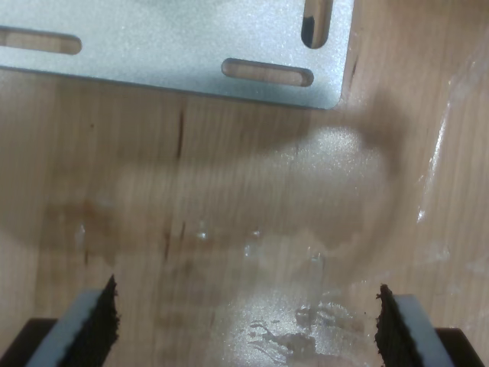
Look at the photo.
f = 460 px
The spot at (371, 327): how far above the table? 0.0 cm
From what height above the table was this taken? 16.2 cm
